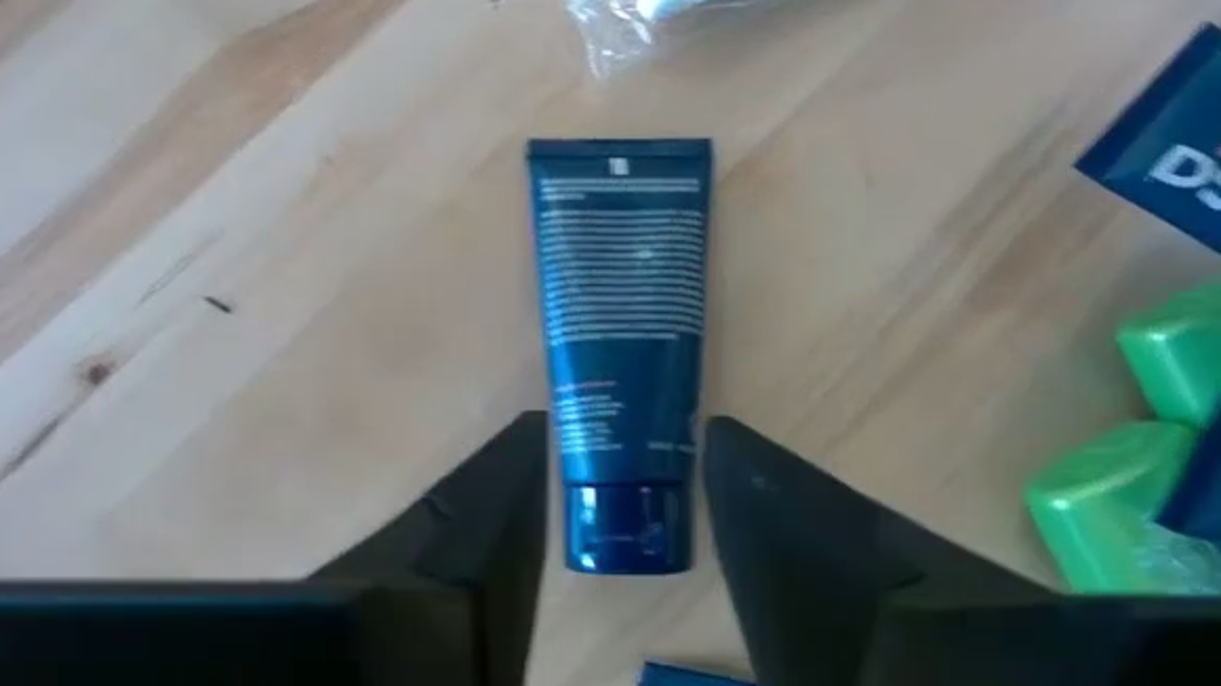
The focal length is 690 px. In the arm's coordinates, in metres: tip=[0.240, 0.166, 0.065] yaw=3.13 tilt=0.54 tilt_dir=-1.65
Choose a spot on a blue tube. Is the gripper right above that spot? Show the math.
Blue tube: pixel (619, 344)
Where the gripper would land: (611, 459)
Gap right in the picture ~ 0.002 m
Gap up in the picture ~ 0.023 m
Picture right, in the arm's axes = (cos(yaw), sin(yaw)) = (cos(3.13), sin(3.13)) = (-1.000, 0.012)
Picture up, in the arm's axes = (-sin(yaw), cos(yaw)) = (-0.012, -1.000)
Move = gap right * picture right + gap up * picture up = 0.002 * (-1.000, 0.012) + 0.023 * (-0.012, -1.000) = (-0.002, -0.023) m
Goal = tip + move = (0.240, 0.166) + (-0.002, -0.023) = (0.238, 0.143) m
Distance to move = sqrt((-0.002)**2 + (-0.023)**2) = 0.023 m
Lined up (within 0.02 m)? 0.023 >= 0.02, so no
